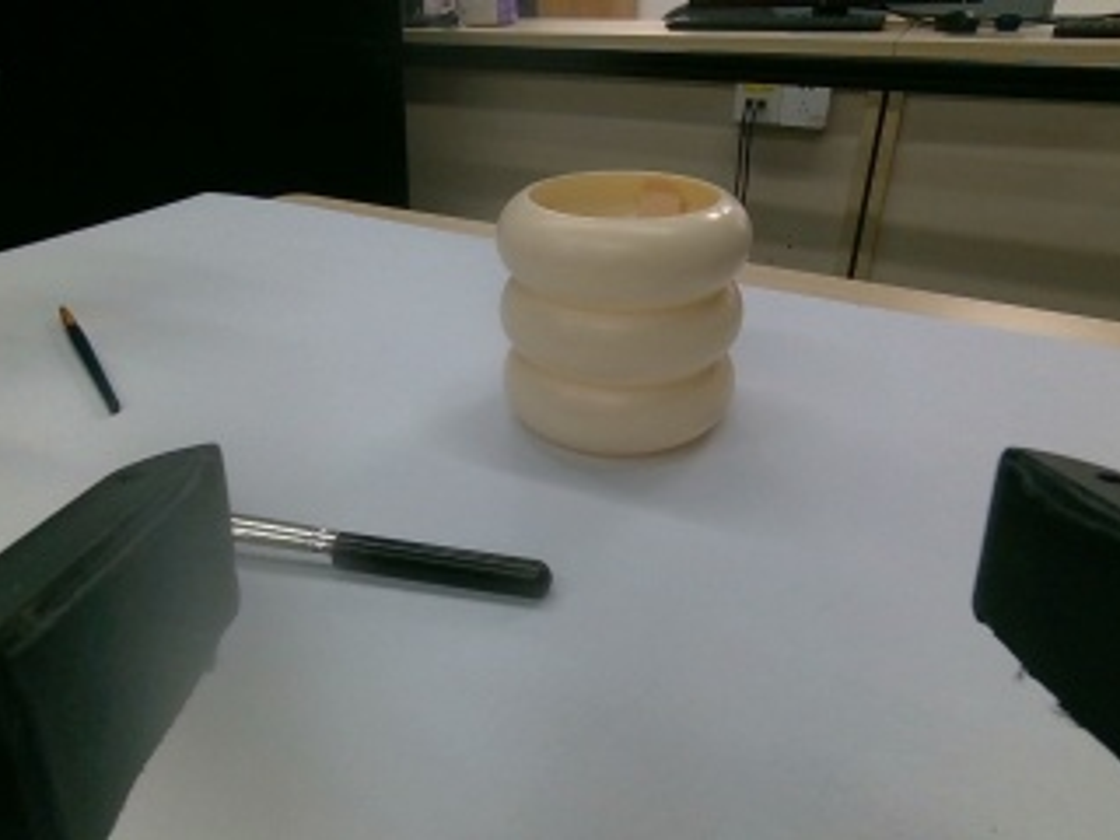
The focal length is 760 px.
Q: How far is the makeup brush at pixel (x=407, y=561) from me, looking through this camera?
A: 25.2 centimetres, roughly.
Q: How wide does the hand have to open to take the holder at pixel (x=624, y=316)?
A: Roughly 9.5 centimetres.
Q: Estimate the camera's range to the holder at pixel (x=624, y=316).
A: It's 28.6 centimetres away.
